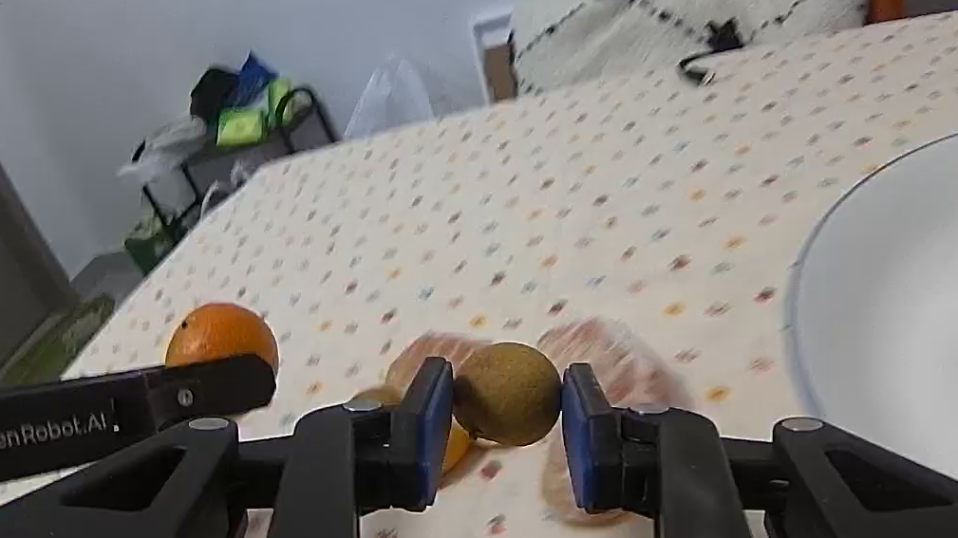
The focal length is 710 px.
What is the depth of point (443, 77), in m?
1.699
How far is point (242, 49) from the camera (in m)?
1.928
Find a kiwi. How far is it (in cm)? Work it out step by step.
Location: (507, 392)
Edges: (507, 343), (507, 447)
Span in the image = 447 − 343 = 104 px
Actual span ≈ 2.0 cm
Depth = focal length × actual span / span in the image = 710 × 2.0 / 104 = 13.7 cm
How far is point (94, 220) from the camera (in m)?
2.432
